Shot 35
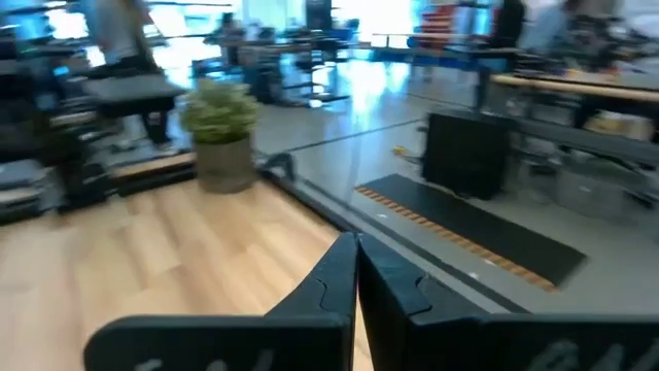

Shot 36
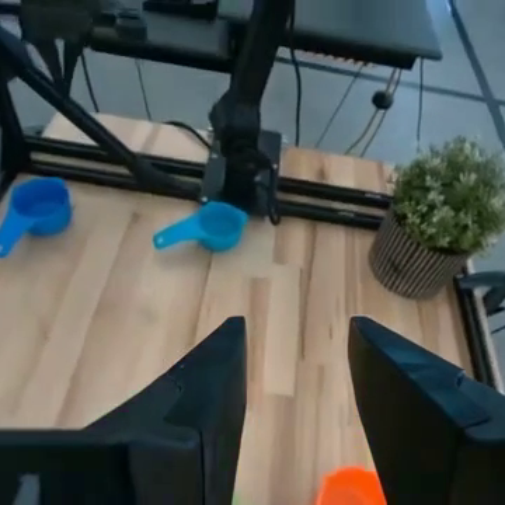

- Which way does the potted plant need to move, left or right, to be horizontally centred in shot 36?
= left
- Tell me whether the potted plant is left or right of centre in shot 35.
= left
